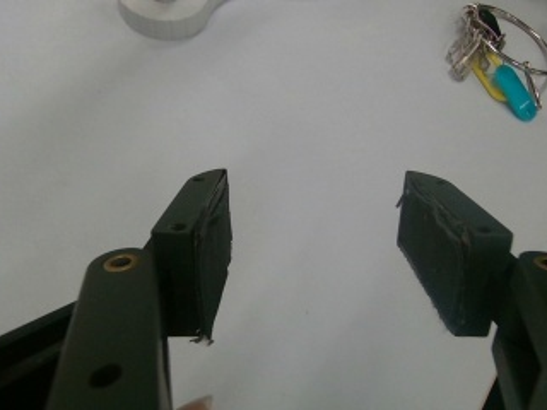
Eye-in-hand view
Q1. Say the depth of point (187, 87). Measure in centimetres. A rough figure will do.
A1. 23cm.

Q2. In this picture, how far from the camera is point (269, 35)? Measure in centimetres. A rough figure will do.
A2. 26cm.

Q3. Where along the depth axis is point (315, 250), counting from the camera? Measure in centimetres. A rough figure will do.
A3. 20cm.

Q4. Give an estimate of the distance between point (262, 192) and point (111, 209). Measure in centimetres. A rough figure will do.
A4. 8cm.

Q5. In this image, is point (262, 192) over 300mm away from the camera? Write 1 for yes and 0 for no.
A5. 0

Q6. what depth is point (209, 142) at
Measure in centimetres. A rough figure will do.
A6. 22cm.

